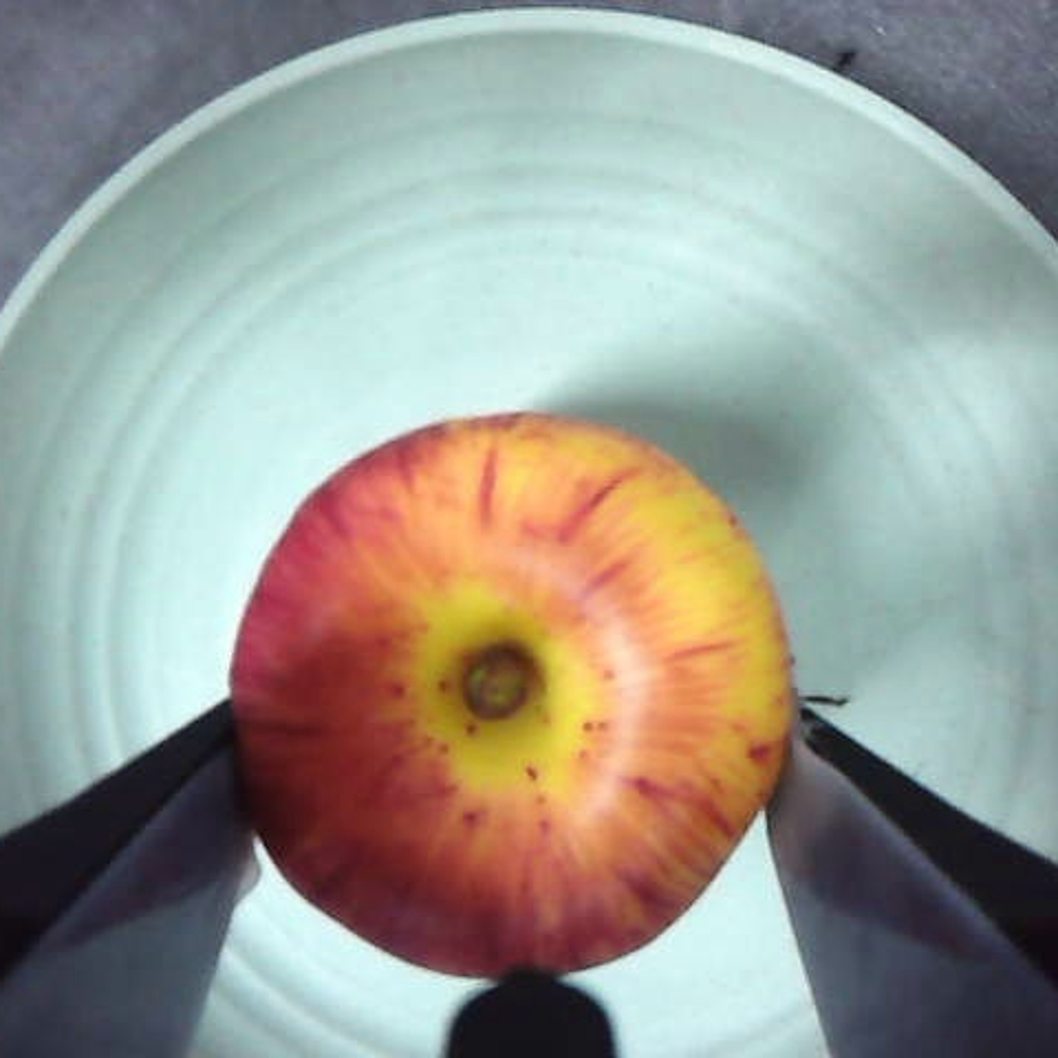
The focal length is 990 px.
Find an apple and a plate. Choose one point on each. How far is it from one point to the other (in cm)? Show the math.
Apple: pixel (510, 677), depth ≈ 10.6 cm
Plate: pixel (646, 225), depth ≈ 16.6 cm
Gap across the image ≈ 7.0 cm
Depth gap = 16.6 - 10.6 = 6.0 cm
Straight-line distance = √(gap across the image² + depth gap²) = √(7.0² + 6.0²) = 9.2 cm
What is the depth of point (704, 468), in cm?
17.3
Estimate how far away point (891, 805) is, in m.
0.100
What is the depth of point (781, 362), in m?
0.167
